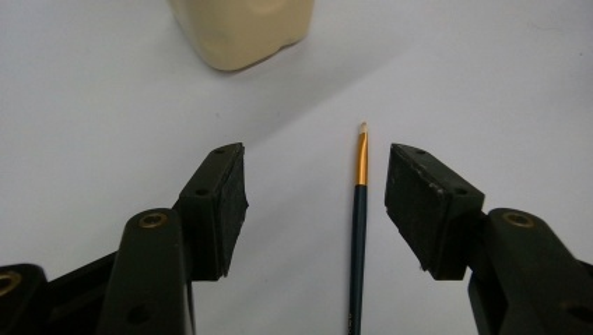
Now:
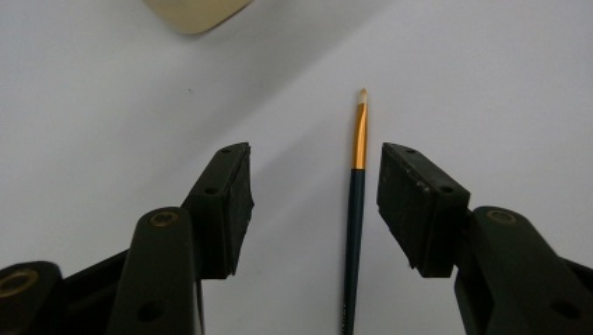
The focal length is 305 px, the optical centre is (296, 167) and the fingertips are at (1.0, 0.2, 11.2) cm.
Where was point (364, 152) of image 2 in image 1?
[366, 172]
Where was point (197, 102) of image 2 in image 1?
[221, 125]
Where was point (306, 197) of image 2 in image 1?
[313, 210]
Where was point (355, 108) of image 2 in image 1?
[357, 137]
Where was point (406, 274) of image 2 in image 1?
[412, 285]
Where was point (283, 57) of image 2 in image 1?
[299, 95]
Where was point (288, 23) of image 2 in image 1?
[306, 70]
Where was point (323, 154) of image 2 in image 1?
[329, 173]
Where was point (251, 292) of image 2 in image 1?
[253, 301]
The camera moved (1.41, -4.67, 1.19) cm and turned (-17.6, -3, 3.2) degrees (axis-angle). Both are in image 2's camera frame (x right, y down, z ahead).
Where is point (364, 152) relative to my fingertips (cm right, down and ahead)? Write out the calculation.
Match in image 1: (366, 172)
Lens distortion: small
Corrected for the turn = (366, 172) rotated by (17.6, 3, -3.2) degrees = (384, 70)
Shift in y = 70 - 152 = -82 px
Pixels from centre = 70 - 167 = -97 px
Depth = (focal length * move down - pixels from centre * move ahead) / shift = (305 * (-4.67) - (-97) * 1.19) / (-82) = (-1424.35 - (-115.43)) / (-82) = -1308.92 / (-82) = 16.0 cm
Right of the camera = (x - centre x) * depth / focal length = (364 - 296) * 16.0 / 305 = 3.6 cm
Down from the camera = (y - centre y) * depth / focal length = (152 - 167) * 16.0 / 305 = -0.8 cm
Offset = (right, down, depth) - fingertips = (3.6, -0.8, 16.0) - (1.0, 0.2, 11.2) = (2.6, -1.0, 4.8) cm
Between the fingers? no
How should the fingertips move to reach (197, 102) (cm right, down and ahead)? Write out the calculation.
Match in image 1: (221, 125)
Lens distortion: small
Corrected for the turn = (221, 125) rotated by (17.6, 3, -3.2) degrees = (226, 28)
Shift in y = 28 - 102 = -74 px
Pixels from centre = 28 - 167 = -139 px
Depth = (focal length * move down - pixels from centre * move ahead) / shift = (305 * (-4.67) - (-139) * 1.19) / (-74) = (-1424.35 - (-165.41)) / (-74) = -1258.94 / (-74) = 17.0 cm
Right of the camera = (x - centre x) * depth / focal length = (197 - 296) * 17.0 / 305 = -5.5 cm
Down from the camera = (y - centre y) * depth / focal length = (102 - 167) * 17.0 / 305 = -3.6 cm
Offset = (right, down, depth) - fingertips = (-5.5, -3.6, 17.0) - (1.0, 0.2, 11.2) = (-6.5, -3.8, 5.8) cm
Between the fingers? no
